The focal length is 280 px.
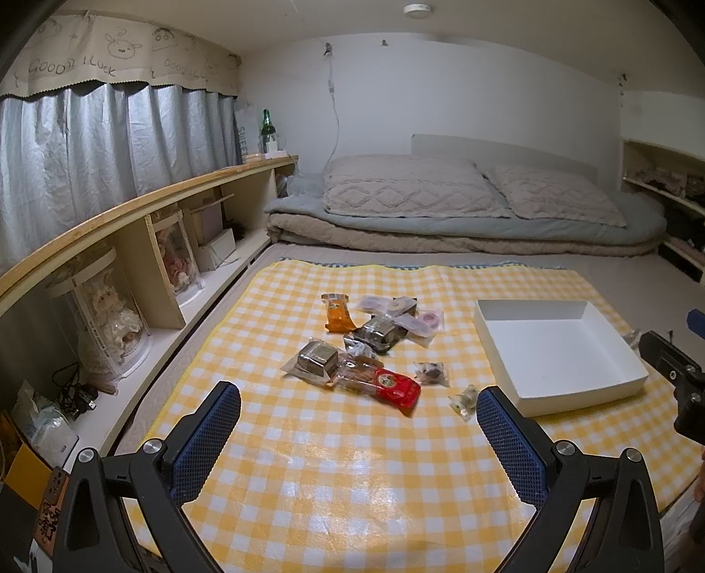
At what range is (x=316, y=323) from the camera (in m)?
0.661

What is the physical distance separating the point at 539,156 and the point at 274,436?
1.703 metres

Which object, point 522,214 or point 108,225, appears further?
point 522,214

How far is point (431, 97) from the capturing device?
1.238 m

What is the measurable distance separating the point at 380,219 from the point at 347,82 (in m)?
0.824

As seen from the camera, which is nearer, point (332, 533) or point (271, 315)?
point (332, 533)

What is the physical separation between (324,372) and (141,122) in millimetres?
1074

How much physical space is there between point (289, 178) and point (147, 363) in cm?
111.2

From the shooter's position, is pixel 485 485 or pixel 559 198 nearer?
pixel 485 485

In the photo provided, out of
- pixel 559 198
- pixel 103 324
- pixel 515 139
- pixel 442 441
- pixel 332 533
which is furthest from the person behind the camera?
pixel 515 139

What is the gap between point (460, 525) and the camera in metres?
0.249

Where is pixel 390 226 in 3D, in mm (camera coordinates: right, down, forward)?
(144, -228, 1109)

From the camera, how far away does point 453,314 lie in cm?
67.8

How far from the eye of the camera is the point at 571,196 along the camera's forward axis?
103.5 cm

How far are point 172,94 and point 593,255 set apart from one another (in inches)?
74.37

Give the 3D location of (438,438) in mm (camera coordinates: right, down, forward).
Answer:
(124, 217, 371)

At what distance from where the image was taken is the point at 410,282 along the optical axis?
0.829 metres

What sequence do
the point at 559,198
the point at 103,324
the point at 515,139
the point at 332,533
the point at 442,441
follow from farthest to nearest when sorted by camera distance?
the point at 515,139, the point at 559,198, the point at 103,324, the point at 442,441, the point at 332,533

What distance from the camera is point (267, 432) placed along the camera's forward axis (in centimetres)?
39.0

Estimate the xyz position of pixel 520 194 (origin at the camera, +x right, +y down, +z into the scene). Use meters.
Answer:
(0.721, -0.402, 1.081)

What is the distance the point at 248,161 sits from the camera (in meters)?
1.265

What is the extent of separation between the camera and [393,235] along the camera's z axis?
3.641ft

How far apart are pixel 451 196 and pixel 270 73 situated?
1186 millimetres
